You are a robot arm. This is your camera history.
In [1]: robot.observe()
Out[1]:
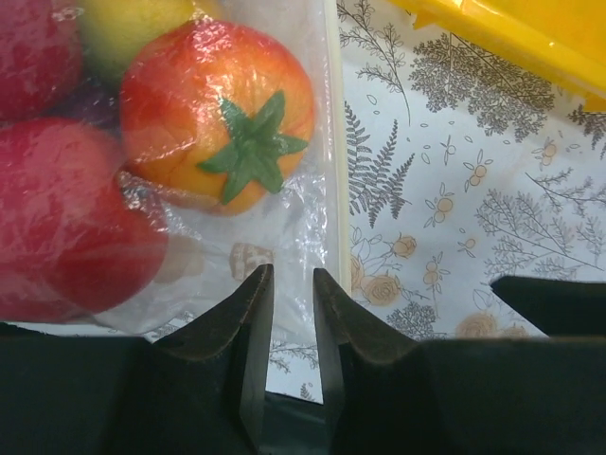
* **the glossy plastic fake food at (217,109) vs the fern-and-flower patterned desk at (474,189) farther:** The fern-and-flower patterned desk.
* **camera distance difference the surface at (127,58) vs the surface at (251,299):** 3 centimetres.
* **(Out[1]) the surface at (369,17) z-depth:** 23 centimetres.
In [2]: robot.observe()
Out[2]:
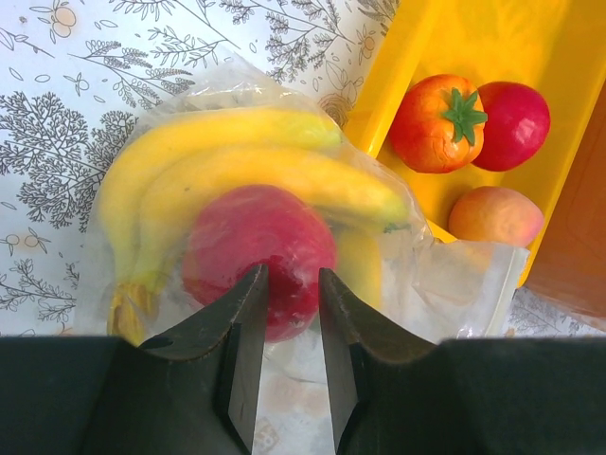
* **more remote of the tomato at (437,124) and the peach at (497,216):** The peach.
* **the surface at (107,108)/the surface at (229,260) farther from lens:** The surface at (107,108).
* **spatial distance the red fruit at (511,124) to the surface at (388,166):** 11 centimetres.
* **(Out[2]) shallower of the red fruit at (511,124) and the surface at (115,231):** The surface at (115,231).
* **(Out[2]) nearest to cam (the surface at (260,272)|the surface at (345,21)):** The surface at (260,272).
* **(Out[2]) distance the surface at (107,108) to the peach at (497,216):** 32 centimetres.
